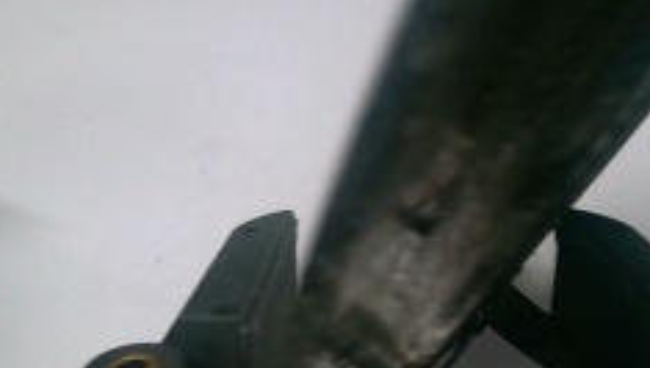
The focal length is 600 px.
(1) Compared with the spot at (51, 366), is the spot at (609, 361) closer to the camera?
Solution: yep
